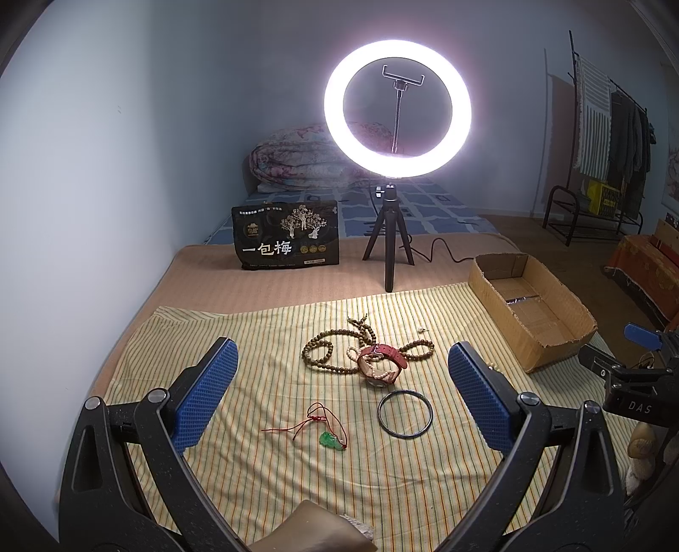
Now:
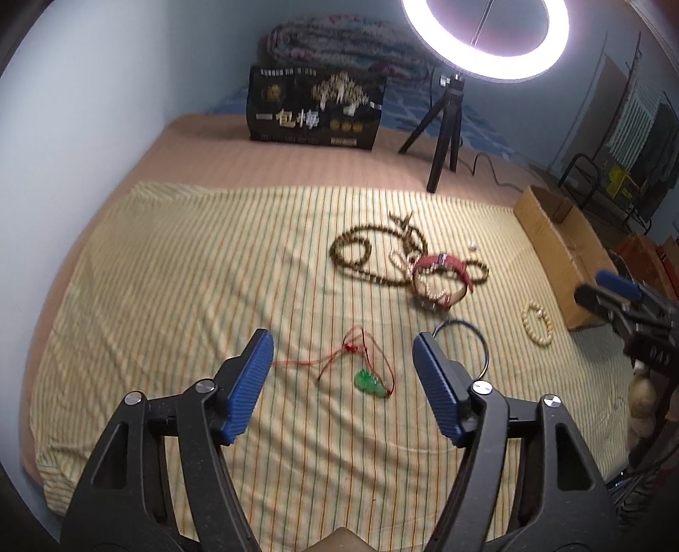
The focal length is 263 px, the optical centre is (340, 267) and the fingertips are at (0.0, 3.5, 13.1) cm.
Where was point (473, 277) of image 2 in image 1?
[419, 355]
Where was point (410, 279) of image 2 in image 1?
[361, 366]
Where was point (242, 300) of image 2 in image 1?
[242, 392]
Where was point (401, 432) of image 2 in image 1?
[356, 473]
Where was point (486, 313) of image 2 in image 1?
[431, 381]
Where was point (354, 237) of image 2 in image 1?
[319, 342]
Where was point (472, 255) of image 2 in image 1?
[421, 336]
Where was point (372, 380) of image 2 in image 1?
[332, 439]
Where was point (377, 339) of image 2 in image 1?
[335, 411]
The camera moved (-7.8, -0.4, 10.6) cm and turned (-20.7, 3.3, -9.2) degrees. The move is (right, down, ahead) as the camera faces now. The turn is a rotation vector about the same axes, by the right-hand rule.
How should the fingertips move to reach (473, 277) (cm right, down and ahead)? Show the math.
Same point in image 1: (419, 355)
Lens distortion: too large to triangulate
Estimated depth ~ 29.4 cm
Right of the camera ~ 16.4 cm
Down from the camera ~ 1.2 cm
Offset = (right, down, depth) - fingertips = (16.4, 1.2, 29.4) - (0.0, 3.5, 13.1) = (16.4, -2.3, 16.3) cm
Between the fingers? no
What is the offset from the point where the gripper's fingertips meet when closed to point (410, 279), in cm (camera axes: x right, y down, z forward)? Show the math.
Same point in image 1: (361, 366)
Lens distortion: small
Corrected for the turn = (361, 366) rotated by (20.7, -3.3, 9.2) degrees = (337, 268)
Parallax in x = 337 - 410 = -73 px
Pixels from centre = 337 - 340 = -3 px
Depth = (focal length * move right - pixels from centre * move ahead) / parallax = (263 * (-7.8) - (-3) * 10.6) / (-73) = (-2051.4 - (-31.8)) / (-73) = -2019.6 / (-73) = 27.7 cm
Right of the camera ~ 7.6 cm
Down from the camera ~ 1.3 cm
Offset = (right, down, depth) - fingertips = (7.6, 1.3, 27.7) - (0.0, 3.5, 13.1) = (7.6, -2.2, 14.6) cm
Between the fingers? no
